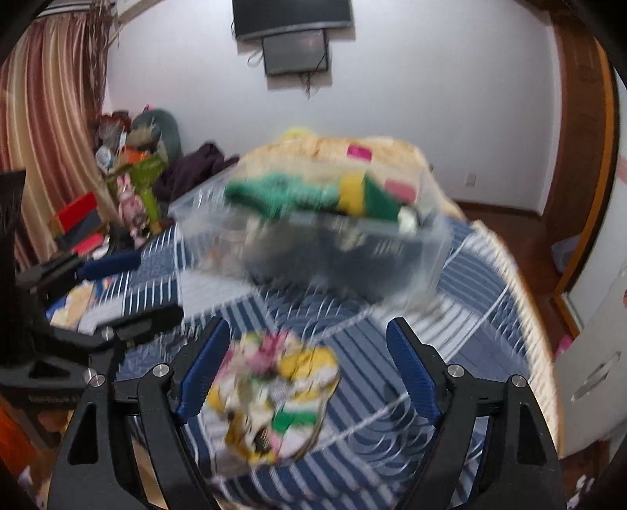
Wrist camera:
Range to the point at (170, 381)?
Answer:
6.6 centimeters
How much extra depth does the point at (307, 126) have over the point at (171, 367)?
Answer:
132.0 centimeters
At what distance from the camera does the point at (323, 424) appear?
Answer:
11.9 centimeters
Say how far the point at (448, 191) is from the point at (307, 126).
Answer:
109.3 centimeters
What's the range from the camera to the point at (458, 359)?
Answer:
14.1 centimeters
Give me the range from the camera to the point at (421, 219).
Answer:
22.0 centimeters
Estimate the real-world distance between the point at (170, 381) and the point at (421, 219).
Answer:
23.8 centimeters
